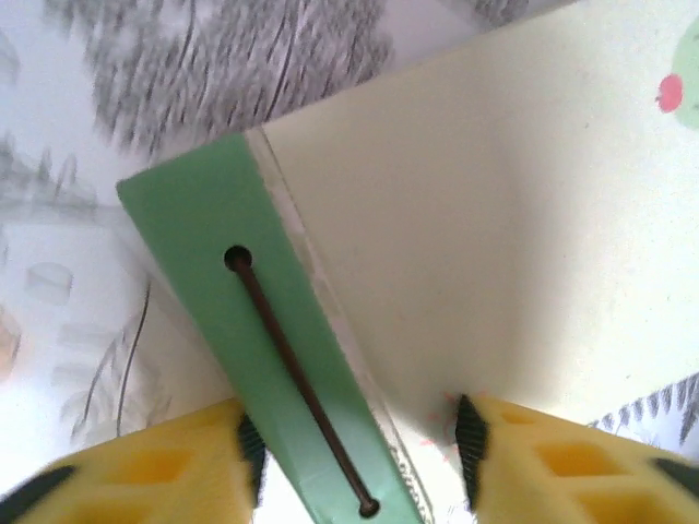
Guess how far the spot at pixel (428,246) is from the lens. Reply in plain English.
As far as I can tell, the spot at pixel (428,246) is 0.094 meters from the camera.
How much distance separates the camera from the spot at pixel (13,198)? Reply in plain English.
Measured from the camera, the spot at pixel (13,198) is 0.072 meters away.
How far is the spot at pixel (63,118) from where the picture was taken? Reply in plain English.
In this image, the depth of the spot at pixel (63,118) is roughly 0.071 meters.
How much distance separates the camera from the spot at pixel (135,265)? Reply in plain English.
In camera coordinates, the spot at pixel (135,265) has a depth of 0.080 meters.
